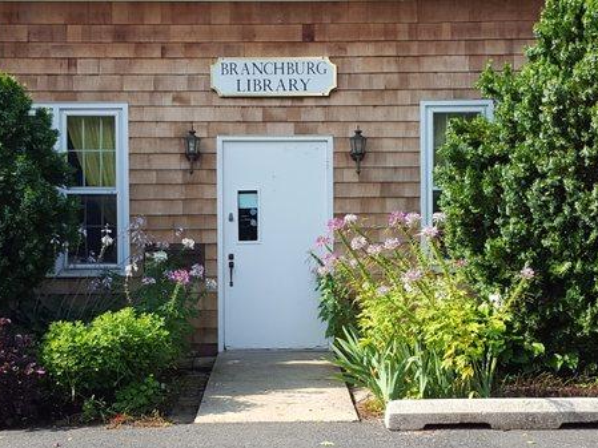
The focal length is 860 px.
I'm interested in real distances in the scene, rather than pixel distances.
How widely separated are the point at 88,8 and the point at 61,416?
4127mm

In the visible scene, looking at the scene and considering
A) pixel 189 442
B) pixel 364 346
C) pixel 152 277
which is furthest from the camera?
pixel 152 277

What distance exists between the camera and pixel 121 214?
8405 millimetres

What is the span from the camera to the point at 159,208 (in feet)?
27.6

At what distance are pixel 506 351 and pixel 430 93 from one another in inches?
112

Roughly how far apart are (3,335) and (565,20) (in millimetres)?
4897

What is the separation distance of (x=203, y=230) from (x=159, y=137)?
100 cm

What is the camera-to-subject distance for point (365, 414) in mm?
6264

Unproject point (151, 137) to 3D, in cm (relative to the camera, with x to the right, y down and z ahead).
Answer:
(-144, -84, 840)

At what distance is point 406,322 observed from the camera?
20.9ft

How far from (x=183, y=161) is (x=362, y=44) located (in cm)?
210

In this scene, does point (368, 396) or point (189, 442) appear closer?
point (189, 442)

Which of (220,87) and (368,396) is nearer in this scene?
(368,396)

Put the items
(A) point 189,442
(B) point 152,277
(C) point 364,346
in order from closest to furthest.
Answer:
(A) point 189,442 → (C) point 364,346 → (B) point 152,277

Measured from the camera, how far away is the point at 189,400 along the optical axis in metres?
6.85

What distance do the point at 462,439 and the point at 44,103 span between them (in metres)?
5.21

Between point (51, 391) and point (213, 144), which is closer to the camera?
point (51, 391)

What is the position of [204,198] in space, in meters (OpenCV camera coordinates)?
(-0.92, -0.25, 8.42)

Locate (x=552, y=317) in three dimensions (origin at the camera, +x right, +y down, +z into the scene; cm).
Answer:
(198, 73, 673)

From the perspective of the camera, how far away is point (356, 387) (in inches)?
276

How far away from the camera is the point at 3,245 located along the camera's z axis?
6700 millimetres

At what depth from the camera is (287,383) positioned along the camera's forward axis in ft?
23.5

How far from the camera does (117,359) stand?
20.3 ft
